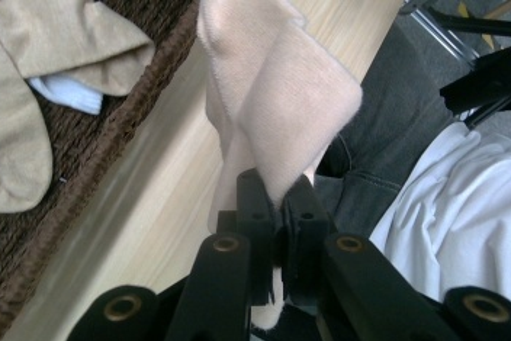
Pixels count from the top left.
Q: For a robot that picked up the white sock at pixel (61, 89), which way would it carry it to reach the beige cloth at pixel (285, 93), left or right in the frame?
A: Right.
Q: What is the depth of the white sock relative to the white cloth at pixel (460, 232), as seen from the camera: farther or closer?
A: Closer.
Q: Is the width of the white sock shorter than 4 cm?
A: Yes.
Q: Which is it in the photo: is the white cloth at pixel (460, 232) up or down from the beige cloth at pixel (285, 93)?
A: Down.
